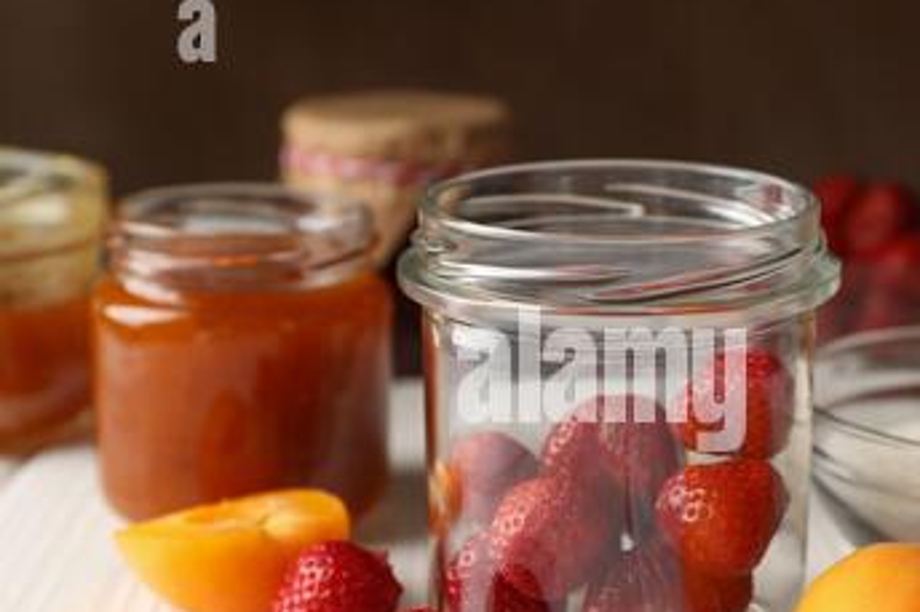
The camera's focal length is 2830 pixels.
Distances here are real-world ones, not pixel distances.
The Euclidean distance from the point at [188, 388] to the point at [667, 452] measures 6 inches.
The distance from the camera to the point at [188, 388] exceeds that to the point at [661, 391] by 4 inches.
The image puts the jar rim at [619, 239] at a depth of 21 inches.
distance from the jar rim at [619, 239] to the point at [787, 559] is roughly 3 inches
